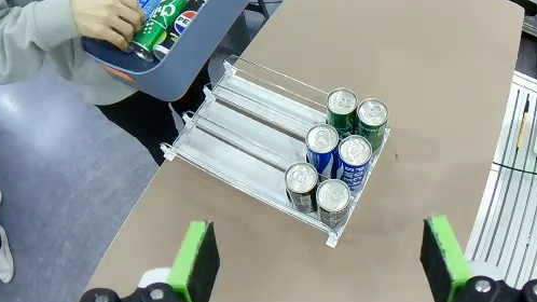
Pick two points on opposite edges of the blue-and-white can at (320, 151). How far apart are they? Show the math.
True size ≈ 4.5 cm
Opposite edges: (307, 151), (336, 151)
Size in pixels = 336 - 307 = 29 px
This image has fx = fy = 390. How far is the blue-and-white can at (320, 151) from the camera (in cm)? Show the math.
Distance from the camera = focal length · true size / size in pixels = 390 · 4.5 / 29 = 60.5 cm
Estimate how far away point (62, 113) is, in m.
1.842
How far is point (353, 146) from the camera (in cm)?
59.3
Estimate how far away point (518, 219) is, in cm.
79.2
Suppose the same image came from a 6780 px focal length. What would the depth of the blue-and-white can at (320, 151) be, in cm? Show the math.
Distance from the camera = focal length · true size / size in pixels = 6780 · 4.5 / 29 = 1052.1 cm
